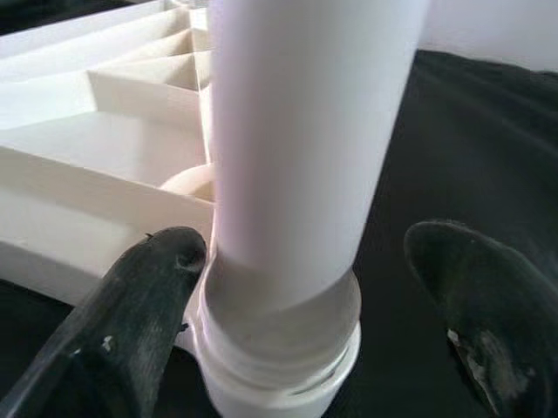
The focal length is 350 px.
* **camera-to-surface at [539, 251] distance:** 17 centimetres
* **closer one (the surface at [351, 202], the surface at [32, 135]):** The surface at [351, 202]
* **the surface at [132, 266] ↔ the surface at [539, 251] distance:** 18 centimetres
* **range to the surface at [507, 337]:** 6 centimetres
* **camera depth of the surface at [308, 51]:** 4 centimetres
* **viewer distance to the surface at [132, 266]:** 7 centimetres
